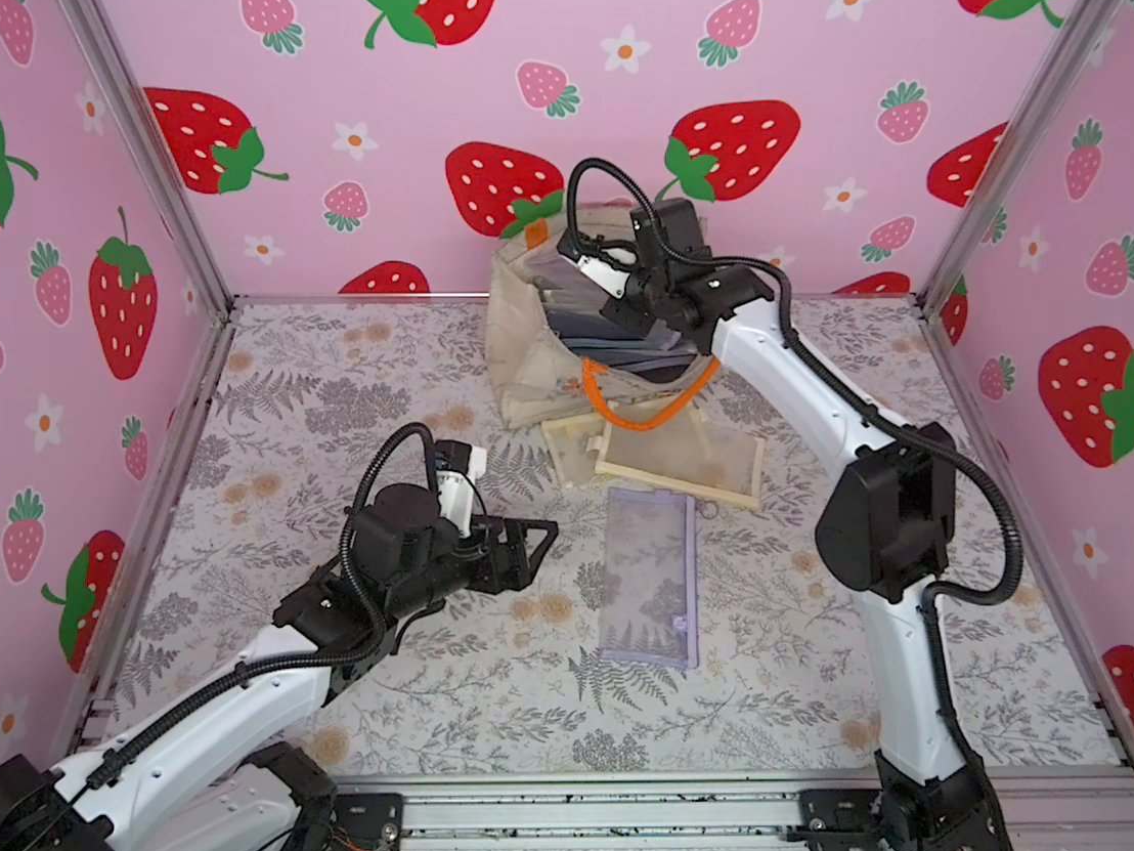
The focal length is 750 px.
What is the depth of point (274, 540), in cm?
96.7
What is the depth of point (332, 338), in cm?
118.9
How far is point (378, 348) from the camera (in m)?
1.180
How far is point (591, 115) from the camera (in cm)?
102.8
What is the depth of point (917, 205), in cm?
114.6
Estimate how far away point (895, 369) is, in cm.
115.4
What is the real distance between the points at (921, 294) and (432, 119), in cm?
86.5
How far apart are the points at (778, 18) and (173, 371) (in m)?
1.020
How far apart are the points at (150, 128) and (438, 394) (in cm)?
53.3
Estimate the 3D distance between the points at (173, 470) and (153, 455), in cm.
3.5
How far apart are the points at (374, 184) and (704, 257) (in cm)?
57.1
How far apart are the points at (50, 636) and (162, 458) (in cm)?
30.3
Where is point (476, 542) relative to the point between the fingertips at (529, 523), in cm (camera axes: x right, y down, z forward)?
-4.9, -0.2, -9.3
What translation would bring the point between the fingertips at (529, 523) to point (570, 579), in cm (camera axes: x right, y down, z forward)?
5.0, 9.5, 12.9
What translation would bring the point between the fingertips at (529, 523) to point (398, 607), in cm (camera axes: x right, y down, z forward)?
-11.2, 4.2, -15.1
